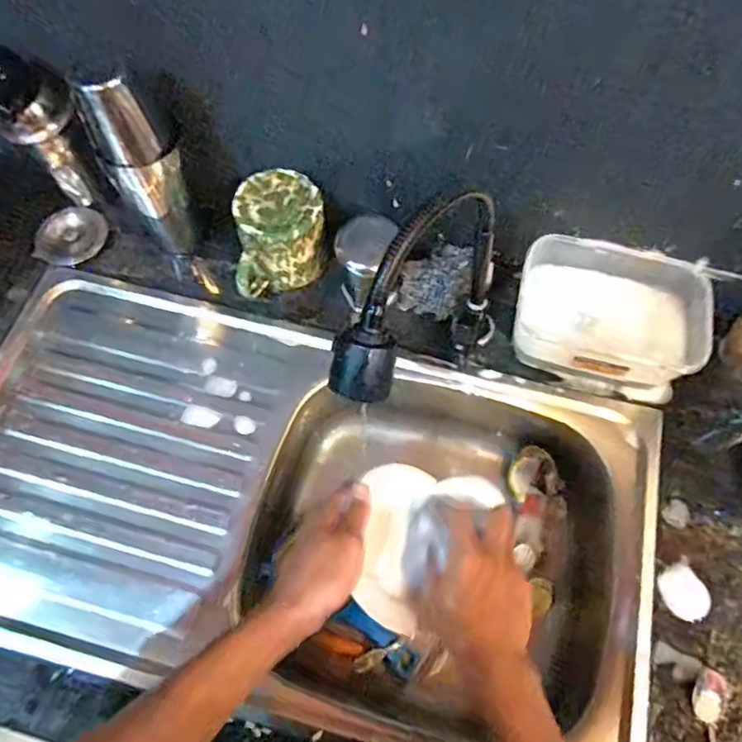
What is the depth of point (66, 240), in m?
0.707
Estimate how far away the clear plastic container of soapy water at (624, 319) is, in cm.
63.9
